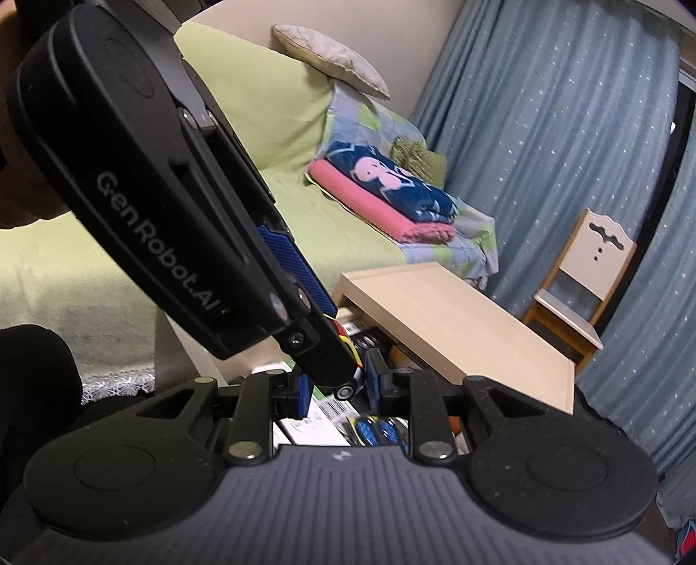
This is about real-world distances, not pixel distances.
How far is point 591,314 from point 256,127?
1.812 m

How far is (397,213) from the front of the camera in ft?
3.370

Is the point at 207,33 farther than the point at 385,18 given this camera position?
No

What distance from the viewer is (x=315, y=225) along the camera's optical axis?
2.578 feet

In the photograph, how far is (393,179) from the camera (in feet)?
3.439

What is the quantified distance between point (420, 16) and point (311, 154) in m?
1.289

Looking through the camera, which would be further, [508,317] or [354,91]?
[354,91]

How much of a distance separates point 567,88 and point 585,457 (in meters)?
2.079

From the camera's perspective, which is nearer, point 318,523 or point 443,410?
point 318,523

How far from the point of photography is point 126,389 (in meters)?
0.443

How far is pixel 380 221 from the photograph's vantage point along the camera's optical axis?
3.386 feet

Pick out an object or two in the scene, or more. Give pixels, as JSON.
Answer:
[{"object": "car", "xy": [352, 348]}]

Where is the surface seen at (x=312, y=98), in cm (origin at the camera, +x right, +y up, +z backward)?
(-10.3, 66.3, -106.7)

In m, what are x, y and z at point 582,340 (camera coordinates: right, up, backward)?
(1.033, -0.269, -1.081)

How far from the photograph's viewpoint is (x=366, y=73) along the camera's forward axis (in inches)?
42.98

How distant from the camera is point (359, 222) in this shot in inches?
40.64

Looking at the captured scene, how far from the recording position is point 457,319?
48.1 cm

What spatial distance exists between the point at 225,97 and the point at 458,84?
152.9cm
